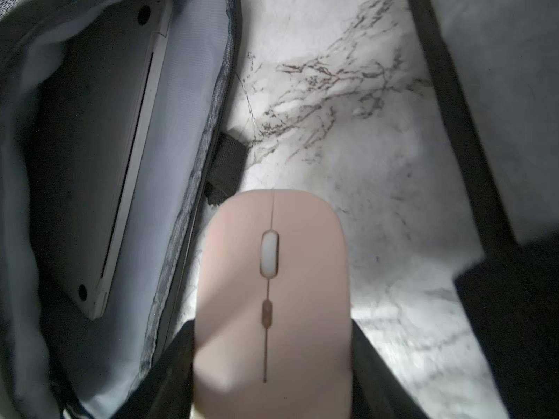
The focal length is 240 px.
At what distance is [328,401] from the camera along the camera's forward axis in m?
0.075

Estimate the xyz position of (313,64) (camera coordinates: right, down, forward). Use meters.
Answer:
(0.021, -0.086, 0.150)

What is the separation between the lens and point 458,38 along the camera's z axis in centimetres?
8.8

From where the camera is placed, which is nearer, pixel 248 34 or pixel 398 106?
pixel 398 106

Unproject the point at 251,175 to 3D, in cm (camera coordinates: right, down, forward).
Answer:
(-2.0, -2.3, 16.7)

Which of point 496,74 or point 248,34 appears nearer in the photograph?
point 496,74

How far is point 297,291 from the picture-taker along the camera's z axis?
0.082 m

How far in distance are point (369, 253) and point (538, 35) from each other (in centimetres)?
10.3

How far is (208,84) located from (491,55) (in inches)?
5.60

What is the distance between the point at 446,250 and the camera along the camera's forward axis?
0.404ft

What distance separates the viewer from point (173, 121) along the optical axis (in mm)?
162

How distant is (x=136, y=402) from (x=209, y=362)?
2.1 cm

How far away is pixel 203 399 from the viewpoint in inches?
2.91

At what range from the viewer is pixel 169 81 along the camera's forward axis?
16.2 centimetres

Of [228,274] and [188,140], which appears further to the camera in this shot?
[188,140]

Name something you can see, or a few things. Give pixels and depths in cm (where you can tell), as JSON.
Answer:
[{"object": "laptop bag", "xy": [12, 236]}, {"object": "marble desk", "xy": [361, 145], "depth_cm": 13.9}, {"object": "pink mouse", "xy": [271, 290], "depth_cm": 8.1}]

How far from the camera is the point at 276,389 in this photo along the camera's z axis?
74 millimetres

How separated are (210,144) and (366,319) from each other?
141 millimetres
